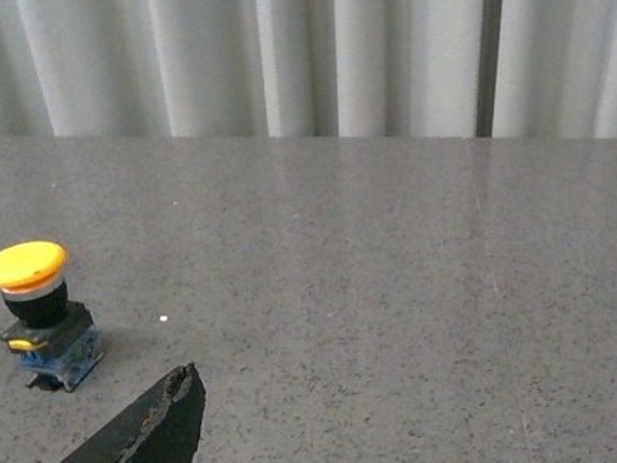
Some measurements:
<question>Robot, is the yellow button located at (21, 269) under 0.41 m from your finger tips?</question>
<answer>Yes.</answer>
